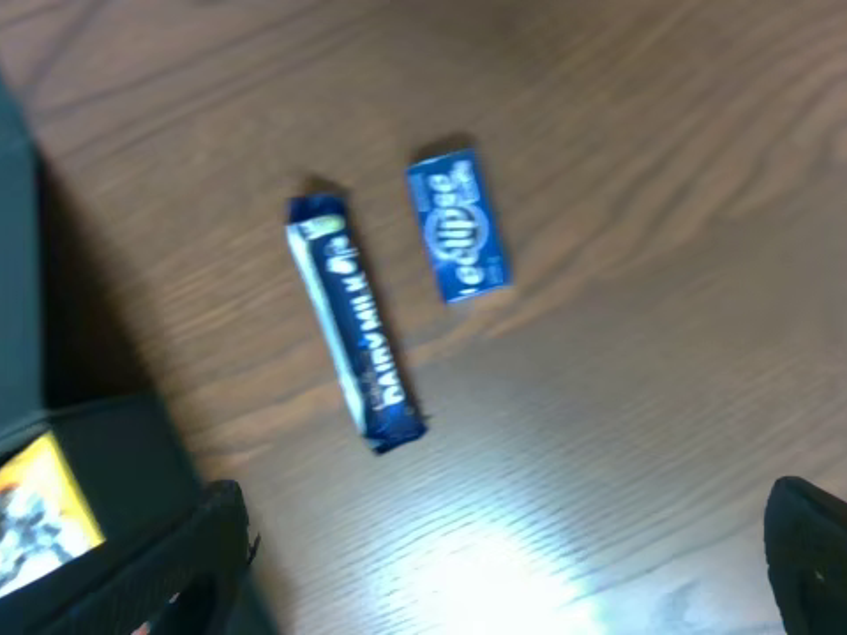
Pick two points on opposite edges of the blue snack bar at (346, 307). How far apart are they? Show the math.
True span ~ 14.4 cm
Edges: (307, 196), (396, 445)
Apparent span = sqrt((396 - 307)**2 + (445 - 196)**2) = 264 px
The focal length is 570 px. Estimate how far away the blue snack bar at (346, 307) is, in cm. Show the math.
Depth = focal length * true span / apparent span = 570 * 14.4 / 264 = 31.1 cm
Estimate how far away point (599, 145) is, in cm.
32.6
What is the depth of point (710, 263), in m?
0.326
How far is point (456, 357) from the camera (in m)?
0.332
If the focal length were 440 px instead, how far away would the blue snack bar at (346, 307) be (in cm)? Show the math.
Depth = focal length * true span / apparent span = 440 * 14.4 / 264 = 24.0 cm
